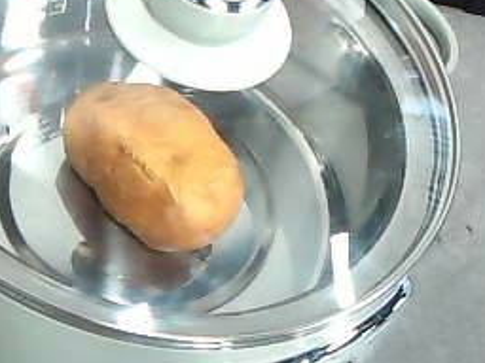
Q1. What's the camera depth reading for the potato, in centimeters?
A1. 36.7

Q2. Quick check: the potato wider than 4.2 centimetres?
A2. Yes

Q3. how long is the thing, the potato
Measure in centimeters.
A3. 8.9

